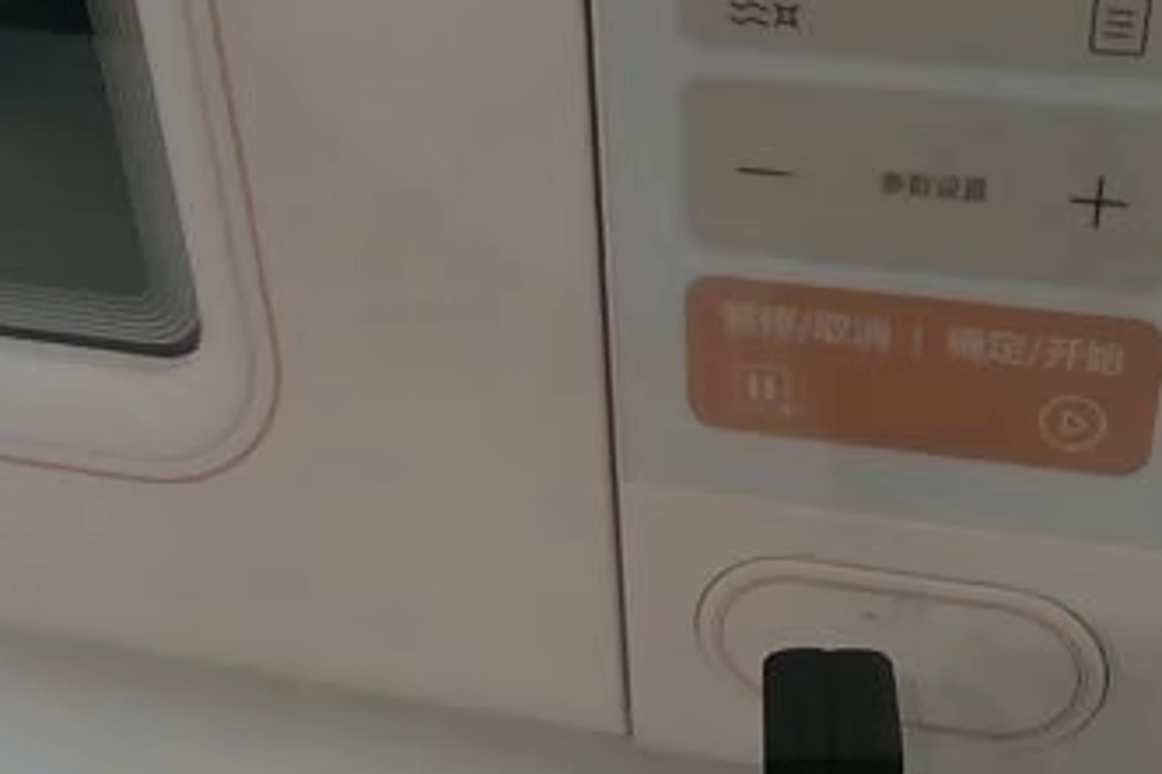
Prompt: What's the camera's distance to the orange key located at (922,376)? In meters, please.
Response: Somewhere near 0.171 m.

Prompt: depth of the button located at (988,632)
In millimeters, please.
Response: Somewhere near 188 mm.

